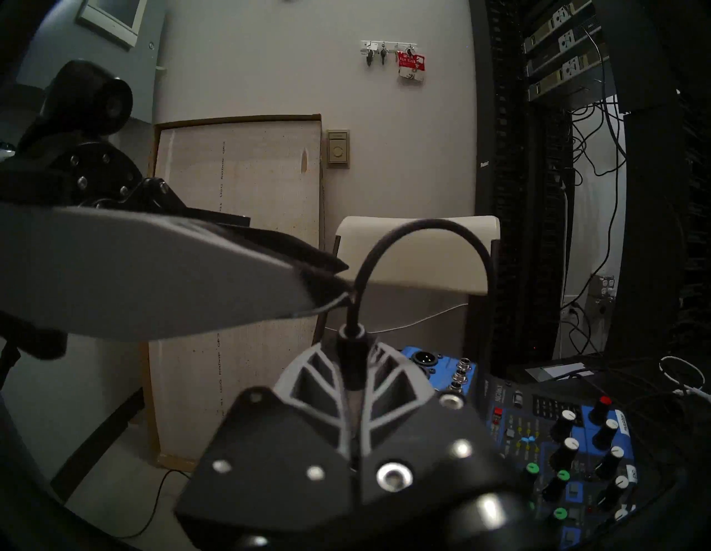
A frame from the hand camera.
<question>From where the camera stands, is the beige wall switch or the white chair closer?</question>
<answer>the white chair</answer>
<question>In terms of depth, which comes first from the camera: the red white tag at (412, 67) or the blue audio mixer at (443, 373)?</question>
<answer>the blue audio mixer</answer>
